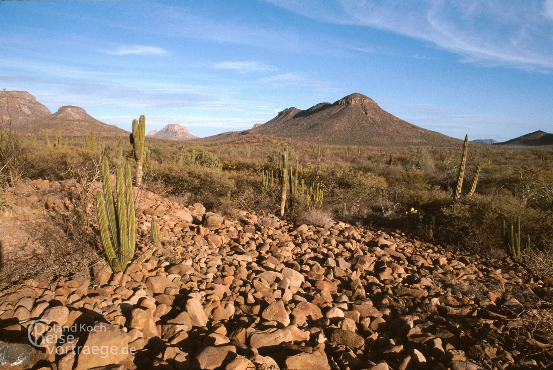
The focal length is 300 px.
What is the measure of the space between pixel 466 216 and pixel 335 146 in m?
39.8

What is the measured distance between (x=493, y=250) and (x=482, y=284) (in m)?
2.01

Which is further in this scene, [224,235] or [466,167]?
[466,167]

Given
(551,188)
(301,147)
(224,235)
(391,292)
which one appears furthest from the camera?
(301,147)

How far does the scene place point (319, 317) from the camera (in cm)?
396

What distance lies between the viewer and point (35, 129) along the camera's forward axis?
7.92 m

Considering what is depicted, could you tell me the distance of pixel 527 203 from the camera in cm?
1006

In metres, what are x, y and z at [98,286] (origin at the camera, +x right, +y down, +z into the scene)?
(-2.23, 1.27, 3.78)

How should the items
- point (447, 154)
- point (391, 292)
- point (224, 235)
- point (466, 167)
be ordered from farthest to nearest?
point (447, 154)
point (466, 167)
point (224, 235)
point (391, 292)

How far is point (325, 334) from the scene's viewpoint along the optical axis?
3.61 meters

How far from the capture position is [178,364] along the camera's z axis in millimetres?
2711

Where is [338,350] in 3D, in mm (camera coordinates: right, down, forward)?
(674, 1808, 3291)

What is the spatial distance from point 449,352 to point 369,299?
50.9 inches

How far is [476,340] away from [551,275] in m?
3.38

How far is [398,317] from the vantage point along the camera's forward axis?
4117mm

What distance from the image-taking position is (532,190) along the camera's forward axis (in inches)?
454

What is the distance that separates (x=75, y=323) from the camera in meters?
3.03

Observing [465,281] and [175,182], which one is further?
[175,182]

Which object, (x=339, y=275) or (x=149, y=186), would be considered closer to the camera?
(x=339, y=275)

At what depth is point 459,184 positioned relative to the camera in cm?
970

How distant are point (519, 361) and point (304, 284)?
8.98 ft

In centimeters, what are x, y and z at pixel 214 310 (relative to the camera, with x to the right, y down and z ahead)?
(-77, 156, 375)

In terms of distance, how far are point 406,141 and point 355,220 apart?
2110 inches
